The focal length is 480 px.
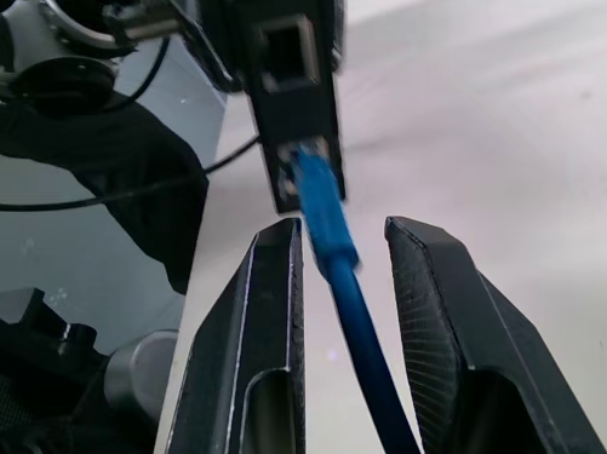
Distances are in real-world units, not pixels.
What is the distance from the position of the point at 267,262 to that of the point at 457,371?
32mm

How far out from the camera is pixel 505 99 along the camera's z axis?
26.1 centimetres

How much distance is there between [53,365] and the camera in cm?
46.1

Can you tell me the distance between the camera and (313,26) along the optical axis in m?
0.112

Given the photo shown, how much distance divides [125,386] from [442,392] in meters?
0.380

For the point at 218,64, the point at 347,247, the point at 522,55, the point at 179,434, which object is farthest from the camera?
the point at 522,55

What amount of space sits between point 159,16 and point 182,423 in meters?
0.157

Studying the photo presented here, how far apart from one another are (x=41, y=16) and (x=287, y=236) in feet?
0.902

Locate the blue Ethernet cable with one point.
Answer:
(339, 273)

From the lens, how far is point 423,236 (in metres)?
0.084

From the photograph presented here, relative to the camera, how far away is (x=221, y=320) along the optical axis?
0.068 meters

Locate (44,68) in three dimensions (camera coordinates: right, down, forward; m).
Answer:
(-0.156, -0.096, 0.282)

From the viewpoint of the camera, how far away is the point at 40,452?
323 millimetres

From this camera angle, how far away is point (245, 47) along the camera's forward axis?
111 mm

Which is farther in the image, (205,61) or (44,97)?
(44,97)

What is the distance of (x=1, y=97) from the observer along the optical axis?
11.67 inches

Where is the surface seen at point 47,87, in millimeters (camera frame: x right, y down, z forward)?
(-159, -87, 292)

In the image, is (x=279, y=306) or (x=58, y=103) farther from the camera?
(x=58, y=103)
